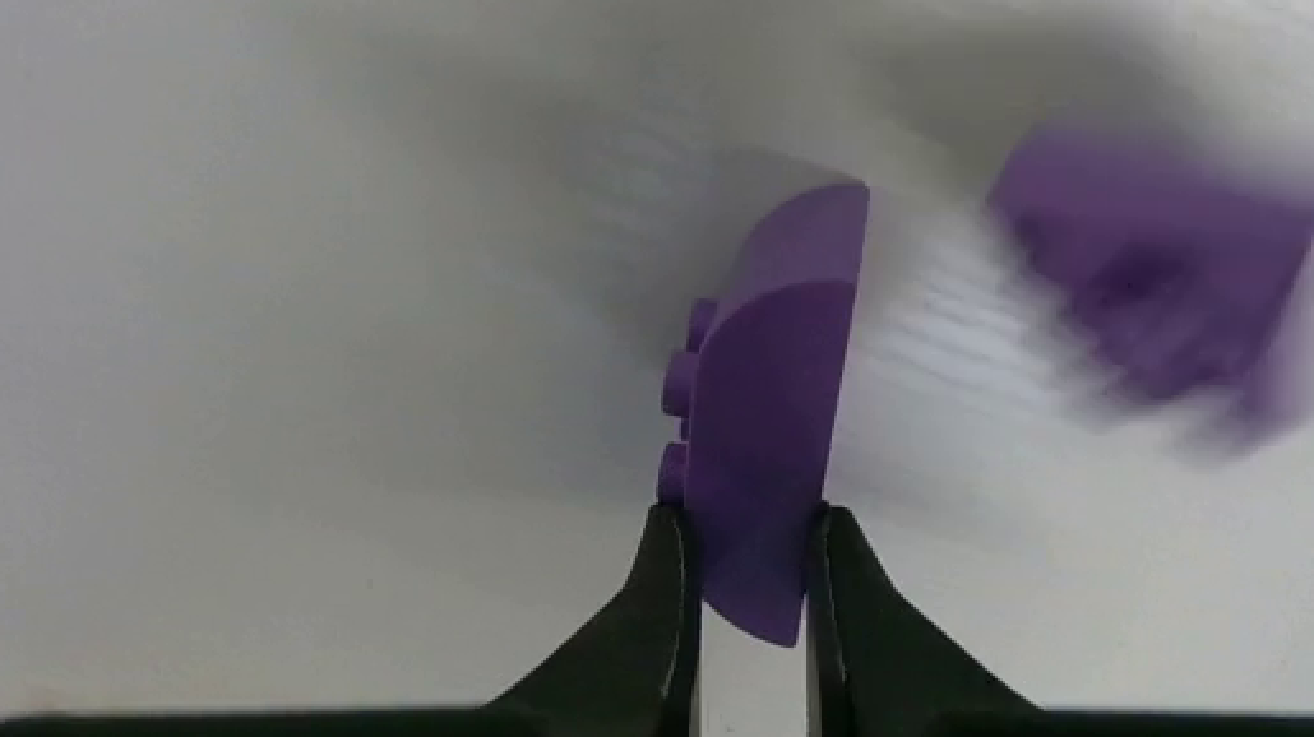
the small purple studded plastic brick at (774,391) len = 5.9 cm
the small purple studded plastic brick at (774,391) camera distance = 12.7 cm
